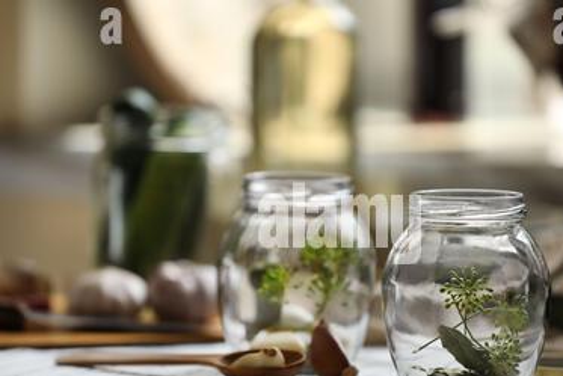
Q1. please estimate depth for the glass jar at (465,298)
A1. Approximately 51.9 in.

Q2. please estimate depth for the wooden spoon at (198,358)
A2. Approximately 56.3 in.

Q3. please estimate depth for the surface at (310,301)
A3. Approximately 57.3 in.

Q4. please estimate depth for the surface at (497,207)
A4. Approximately 52.9 in.

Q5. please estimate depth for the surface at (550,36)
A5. Approximately 82.4 in.

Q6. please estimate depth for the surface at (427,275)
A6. Approximately 52.4 in.

